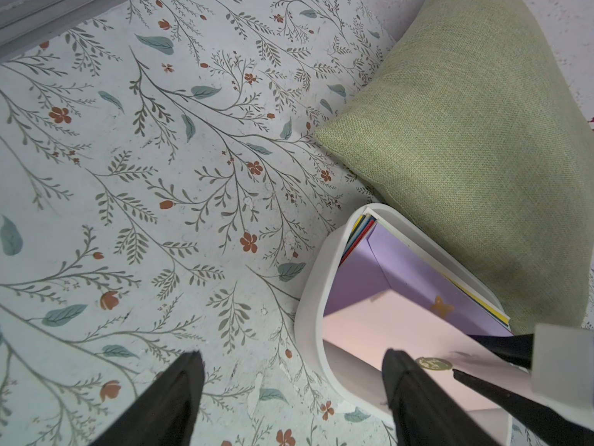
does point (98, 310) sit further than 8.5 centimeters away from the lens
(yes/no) yes
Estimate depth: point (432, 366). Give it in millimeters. 210
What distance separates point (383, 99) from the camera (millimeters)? 242
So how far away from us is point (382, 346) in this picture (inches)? 8.5
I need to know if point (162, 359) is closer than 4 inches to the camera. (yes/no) no
